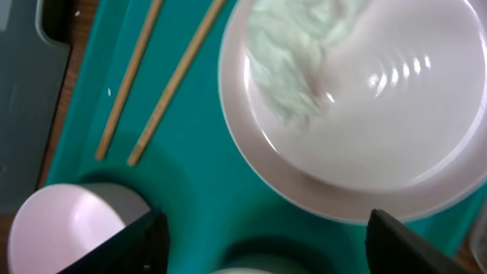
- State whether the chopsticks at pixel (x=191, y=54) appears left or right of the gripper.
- For the chopsticks at pixel (x=191, y=54), it's left.
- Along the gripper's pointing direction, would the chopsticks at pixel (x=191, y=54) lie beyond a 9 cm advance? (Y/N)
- Y
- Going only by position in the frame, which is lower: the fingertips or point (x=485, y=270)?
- Point (x=485, y=270) is lower in the frame.
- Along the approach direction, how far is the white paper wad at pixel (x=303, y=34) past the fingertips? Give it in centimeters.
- 15 cm.
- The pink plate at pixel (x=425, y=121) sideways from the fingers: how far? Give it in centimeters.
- That's 10 cm right.
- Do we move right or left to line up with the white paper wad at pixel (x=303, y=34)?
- Right!
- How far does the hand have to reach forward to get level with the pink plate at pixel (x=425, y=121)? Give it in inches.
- About 4 in along the axis.
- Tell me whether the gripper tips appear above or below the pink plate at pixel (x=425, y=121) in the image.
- In the image, the gripper tips are below the pink plate at pixel (x=425, y=121).
